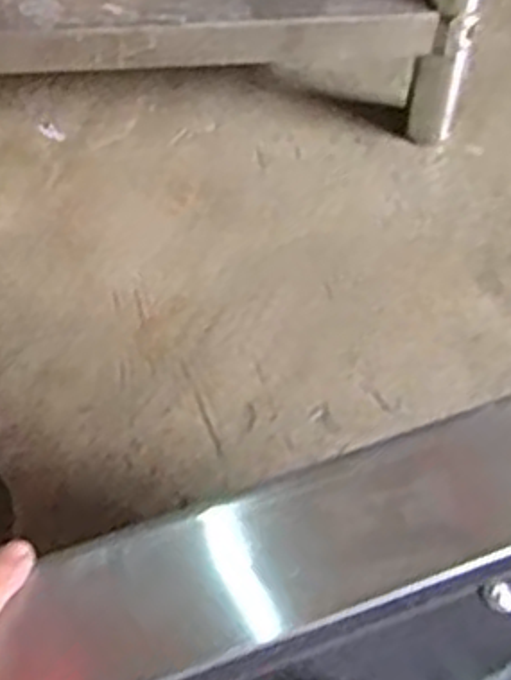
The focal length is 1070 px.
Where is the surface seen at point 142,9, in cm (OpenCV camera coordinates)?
(-9.9, -29.2, 91.8)

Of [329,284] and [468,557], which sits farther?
[329,284]

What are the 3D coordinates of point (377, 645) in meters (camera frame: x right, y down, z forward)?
(0.045, 0.115, 0.431)

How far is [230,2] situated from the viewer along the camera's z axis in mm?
908

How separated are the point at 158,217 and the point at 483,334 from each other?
302mm

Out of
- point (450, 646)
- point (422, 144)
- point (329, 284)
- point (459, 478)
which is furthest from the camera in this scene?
point (422, 144)

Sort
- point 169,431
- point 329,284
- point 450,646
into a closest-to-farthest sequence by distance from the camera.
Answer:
point 450,646
point 169,431
point 329,284

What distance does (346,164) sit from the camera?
3.372ft

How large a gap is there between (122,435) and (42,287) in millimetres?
171

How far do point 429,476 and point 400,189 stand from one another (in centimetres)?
57.3

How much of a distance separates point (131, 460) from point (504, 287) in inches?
13.69

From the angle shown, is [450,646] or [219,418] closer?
[450,646]

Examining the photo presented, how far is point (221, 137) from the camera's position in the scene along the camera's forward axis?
1.04 metres

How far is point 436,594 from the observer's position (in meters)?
0.45

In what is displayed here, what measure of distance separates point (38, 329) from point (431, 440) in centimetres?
48.9

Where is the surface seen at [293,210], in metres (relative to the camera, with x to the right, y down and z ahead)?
(0.035, -0.120, 0.995)

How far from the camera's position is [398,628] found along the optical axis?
1.431 ft

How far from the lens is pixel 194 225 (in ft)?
3.21

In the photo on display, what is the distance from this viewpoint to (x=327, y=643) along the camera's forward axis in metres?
0.43

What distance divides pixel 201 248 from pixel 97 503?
27.4 cm

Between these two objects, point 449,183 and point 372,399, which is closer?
point 372,399

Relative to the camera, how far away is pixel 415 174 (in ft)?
3.35

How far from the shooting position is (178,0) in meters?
0.91
